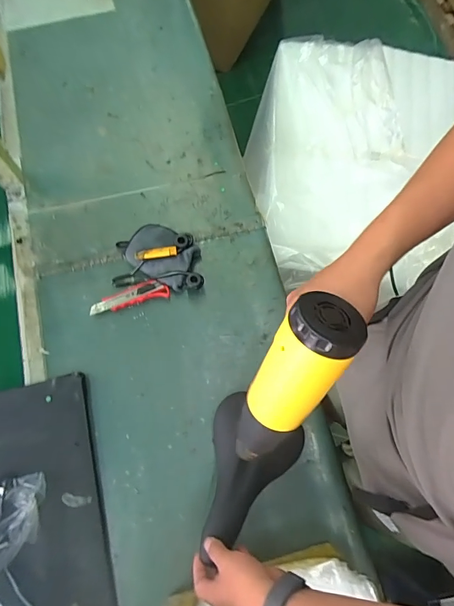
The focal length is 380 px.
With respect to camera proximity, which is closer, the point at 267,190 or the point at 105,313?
the point at 105,313

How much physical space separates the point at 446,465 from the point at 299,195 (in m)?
0.74

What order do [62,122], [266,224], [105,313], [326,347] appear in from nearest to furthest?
[326,347] → [105,313] → [266,224] → [62,122]

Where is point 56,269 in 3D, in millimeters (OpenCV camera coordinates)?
(-364, -72, 803)

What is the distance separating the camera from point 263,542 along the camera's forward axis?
64.5 centimetres

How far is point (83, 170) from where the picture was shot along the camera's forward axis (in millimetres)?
880

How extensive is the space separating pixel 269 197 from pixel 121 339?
48.8 cm

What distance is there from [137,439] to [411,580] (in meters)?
0.87

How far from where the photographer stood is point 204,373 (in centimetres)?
73.5

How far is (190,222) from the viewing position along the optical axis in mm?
835

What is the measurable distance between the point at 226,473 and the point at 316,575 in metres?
0.19

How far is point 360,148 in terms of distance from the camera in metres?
1.09

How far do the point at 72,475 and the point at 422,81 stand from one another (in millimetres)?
1452

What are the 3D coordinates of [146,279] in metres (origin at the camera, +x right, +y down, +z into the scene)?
(-0.166, -0.048, 0.776)

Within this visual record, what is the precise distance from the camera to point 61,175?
2.863 ft

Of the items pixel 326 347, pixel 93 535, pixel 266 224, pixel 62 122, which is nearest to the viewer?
pixel 326 347

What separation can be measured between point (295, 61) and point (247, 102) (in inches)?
29.08

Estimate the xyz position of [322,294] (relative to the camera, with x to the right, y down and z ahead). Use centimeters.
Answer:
(9.1, -0.8, 35.8)

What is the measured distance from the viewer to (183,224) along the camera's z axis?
2.726 feet

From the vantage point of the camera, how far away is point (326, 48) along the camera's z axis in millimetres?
1155

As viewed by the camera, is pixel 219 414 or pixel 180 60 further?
pixel 180 60

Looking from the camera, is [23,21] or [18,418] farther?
[23,21]

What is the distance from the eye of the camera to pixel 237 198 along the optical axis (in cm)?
86.3
